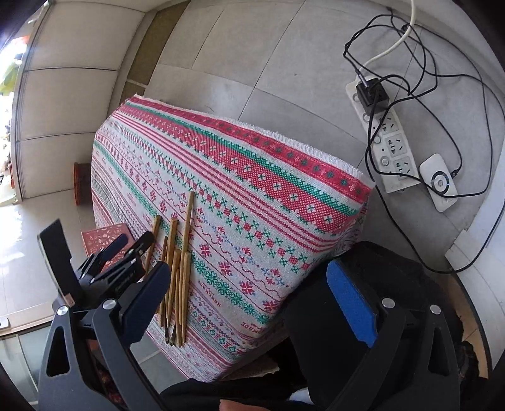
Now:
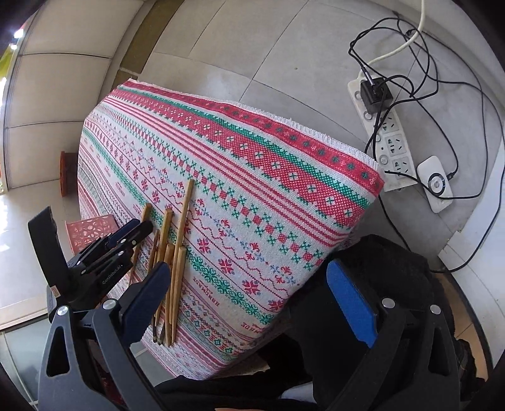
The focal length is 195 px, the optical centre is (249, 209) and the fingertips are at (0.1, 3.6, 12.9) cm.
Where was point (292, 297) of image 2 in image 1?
[286, 299]
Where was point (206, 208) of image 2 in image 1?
[205, 217]
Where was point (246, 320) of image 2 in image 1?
[244, 319]
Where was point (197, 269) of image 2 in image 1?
[200, 272]
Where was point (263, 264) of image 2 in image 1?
[254, 266]
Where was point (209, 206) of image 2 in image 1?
[207, 215]
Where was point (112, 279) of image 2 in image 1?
[124, 286]
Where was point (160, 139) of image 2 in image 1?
[163, 154]
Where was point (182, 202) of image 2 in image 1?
[186, 211]
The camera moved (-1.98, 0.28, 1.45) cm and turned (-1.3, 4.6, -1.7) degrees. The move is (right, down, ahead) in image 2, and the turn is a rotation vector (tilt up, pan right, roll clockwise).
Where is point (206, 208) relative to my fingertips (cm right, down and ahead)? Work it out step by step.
In image 1: (205, 217)
Lens distortion: small
Without the rotation = (205, 217) rotated by (1.3, -4.6, 1.7) degrees = (188, 211)
Disparity in x = 188 - 206 = -18 px
Pixels from centre = 188 - 249 = -61 px
Depth = (focal length * move right - pixels from centre * move ahead) / disparity = (195 * (-1.98) - (-61) * 1.45) / (-18) = (-386.1 - (-88.45)) / (-18) = -297.65 / (-18) = 16.5 cm
Right of the camera = (x - centre x) * depth / focal length = (206 - 249) * 16.5 / 195 = -3.6 cm
Down from the camera = (y - centre y) * depth / focal length = (208 - 209) * 16.5 / 195 = -0.1 cm
From the fingertips = (right, down, depth) - fingertips = (-3.6, -0.1, 16.5) - (0.1, 3.6, 12.9) = (-3.7, -3.7, 3.6) cm
Would closing now pinch that exact spot? no
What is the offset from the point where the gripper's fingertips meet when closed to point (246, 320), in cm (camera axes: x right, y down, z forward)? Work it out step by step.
In image 1: (244, 319)
Lens distortion: noticeable, but triangulation still works here
Without the rotation = (244, 319) rotated by (1.3, -4.6, 1.7) degrees = (225, 313)
Disparity in x = 225 - 246 = -21 px
Pixels from centre = 225 - 249 = -24 px
Depth = (focal length * move right - pixels from centre * move ahead) / disparity = (195 * (-1.98) - (-24) * 1.45) / (-21) = (-386.1 - (-34.8)) / (-21) = -351.3 / (-21) = 16.7 cm
Right of the camera: about -0.3 cm
Down from the camera: about 10.8 cm
From the fingertips = (right, down, depth) - fingertips = (-0.3, 10.8, 16.7) - (0.1, 3.6, 12.9) = (-0.4, 7.2, 3.8) cm
Would closing now pinch that exact spot? no
